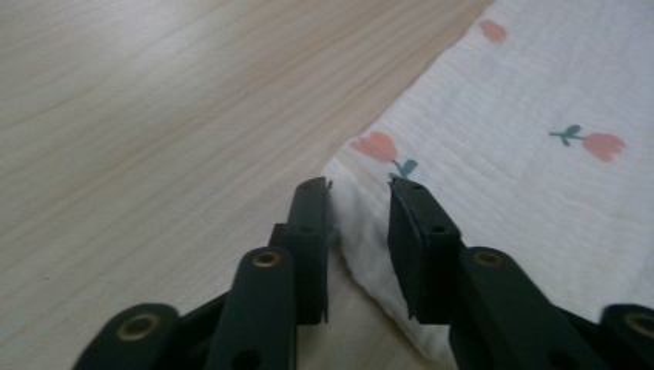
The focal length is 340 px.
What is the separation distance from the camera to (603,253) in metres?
0.123

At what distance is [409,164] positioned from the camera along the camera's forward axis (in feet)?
0.425

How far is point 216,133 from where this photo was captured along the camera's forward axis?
126 mm

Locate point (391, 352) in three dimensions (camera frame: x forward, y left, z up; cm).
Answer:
(9.9, -1.9, -5.0)

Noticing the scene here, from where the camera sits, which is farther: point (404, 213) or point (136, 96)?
point (136, 96)

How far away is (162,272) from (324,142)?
71 mm

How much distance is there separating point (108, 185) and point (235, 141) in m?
0.045

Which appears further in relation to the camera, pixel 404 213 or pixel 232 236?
pixel 232 236

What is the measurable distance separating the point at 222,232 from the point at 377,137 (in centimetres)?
6.8

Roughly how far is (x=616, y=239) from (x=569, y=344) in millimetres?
108

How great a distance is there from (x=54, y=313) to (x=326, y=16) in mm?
156

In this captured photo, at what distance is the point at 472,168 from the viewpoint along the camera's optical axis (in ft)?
0.434

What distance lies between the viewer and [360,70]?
0.148m

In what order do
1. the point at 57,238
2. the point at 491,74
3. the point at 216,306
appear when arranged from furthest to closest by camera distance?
1. the point at 491,74
2. the point at 57,238
3. the point at 216,306

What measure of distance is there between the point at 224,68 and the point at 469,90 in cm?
10.8

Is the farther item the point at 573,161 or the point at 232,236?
the point at 573,161

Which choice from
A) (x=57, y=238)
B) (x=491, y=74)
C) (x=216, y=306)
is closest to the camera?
(x=216, y=306)

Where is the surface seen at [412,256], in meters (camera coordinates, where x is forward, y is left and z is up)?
(0.075, -0.019, -0.016)

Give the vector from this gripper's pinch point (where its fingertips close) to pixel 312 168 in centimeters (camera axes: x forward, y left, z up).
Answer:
(1.0, 1.5, 1.4)

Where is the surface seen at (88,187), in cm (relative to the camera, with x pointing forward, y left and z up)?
(11.1, 8.0, -0.1)

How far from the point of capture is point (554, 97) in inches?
6.10

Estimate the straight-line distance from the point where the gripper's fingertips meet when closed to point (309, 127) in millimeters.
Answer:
39

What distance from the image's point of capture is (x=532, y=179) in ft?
0.437

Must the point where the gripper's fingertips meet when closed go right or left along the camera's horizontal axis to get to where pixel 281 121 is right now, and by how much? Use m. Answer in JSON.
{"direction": "left", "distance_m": 0.028}

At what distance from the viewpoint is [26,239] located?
10.2cm

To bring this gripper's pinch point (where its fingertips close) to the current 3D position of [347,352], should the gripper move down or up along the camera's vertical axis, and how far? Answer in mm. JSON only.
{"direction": "down", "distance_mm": 42}

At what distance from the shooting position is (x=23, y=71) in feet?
0.420
